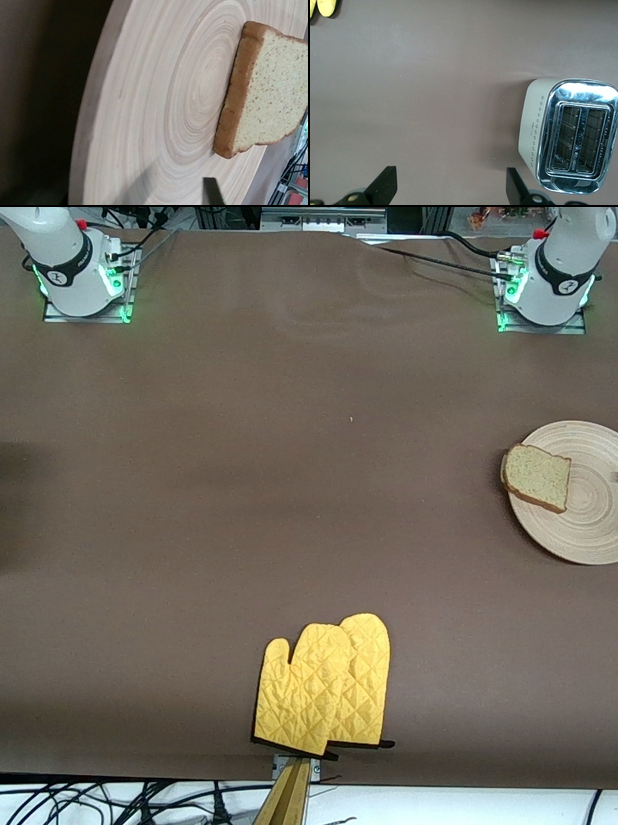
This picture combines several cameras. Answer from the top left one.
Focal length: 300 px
- Which way and how far, horizontally and vertically, to line the fingers up with the bread seen at (x=270, y=92)?
- right 104 mm / up 41 mm
- fingers to the plate seen at (x=171, y=44) how far
- approximately 82 mm
- remaining TCP advance to the bread seen at (x=270, y=92)?
- approximately 108 mm
